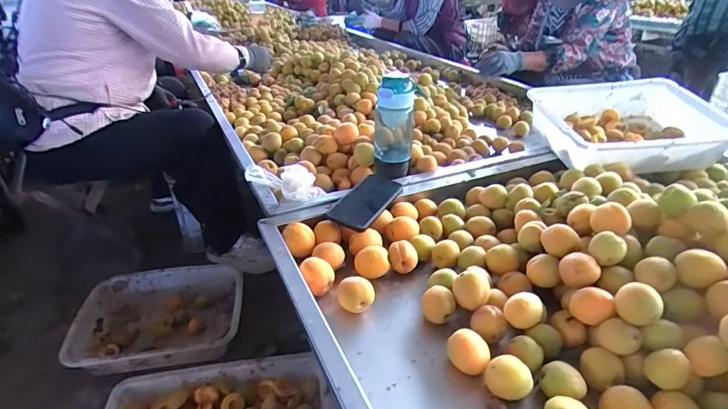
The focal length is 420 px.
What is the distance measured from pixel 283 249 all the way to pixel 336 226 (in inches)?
4.08

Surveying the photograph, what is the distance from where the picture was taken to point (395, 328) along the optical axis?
0.58 m

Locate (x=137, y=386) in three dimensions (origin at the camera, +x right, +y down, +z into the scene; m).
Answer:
(-0.446, 0.360, 0.822)

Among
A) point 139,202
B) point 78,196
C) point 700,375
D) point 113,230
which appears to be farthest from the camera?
point 139,202

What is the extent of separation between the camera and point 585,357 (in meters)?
0.50

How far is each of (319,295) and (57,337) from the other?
0.93 meters

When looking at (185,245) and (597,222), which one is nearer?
(597,222)

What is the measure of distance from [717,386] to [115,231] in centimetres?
163.6

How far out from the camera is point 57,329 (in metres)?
1.16

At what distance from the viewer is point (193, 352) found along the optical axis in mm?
952

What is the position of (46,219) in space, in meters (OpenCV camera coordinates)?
(-1.175, 0.056, 1.541)

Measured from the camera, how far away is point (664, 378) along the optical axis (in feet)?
1.47

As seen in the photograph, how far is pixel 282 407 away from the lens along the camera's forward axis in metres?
0.82

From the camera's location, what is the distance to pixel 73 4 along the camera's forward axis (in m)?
1.11

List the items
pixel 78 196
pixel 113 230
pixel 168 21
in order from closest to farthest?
pixel 168 21
pixel 78 196
pixel 113 230

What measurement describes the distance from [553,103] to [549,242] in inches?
21.32

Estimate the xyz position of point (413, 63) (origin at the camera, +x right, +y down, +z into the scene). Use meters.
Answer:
(0.242, -0.684, 2.026)

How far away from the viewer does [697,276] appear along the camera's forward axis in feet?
1.66

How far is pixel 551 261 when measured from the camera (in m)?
0.59

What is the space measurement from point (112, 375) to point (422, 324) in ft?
2.73

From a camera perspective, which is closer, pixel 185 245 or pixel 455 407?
pixel 455 407

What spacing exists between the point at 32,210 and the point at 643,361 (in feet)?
6.21

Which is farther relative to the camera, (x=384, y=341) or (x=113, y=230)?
(x=113, y=230)
